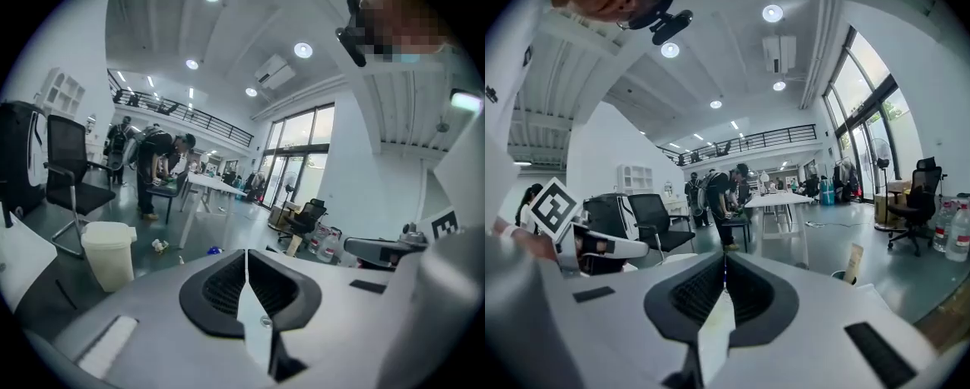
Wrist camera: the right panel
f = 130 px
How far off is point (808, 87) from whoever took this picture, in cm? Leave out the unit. 346.9
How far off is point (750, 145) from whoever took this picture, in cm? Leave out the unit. 600.8
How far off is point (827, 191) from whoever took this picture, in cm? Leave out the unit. 345.2
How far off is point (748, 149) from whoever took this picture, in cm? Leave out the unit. 614.1
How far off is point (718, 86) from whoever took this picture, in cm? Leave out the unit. 460.9
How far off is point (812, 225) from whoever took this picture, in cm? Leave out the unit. 213.8
